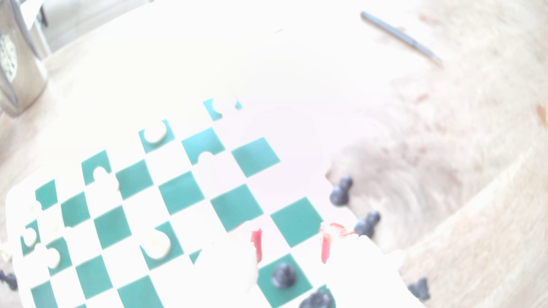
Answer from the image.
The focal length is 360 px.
Input: How wide does the black pawn measure?
Output: 1.8 centimetres.
Input: Find the distance between the thin rod and the camera.
Output: 37.4 centimetres.
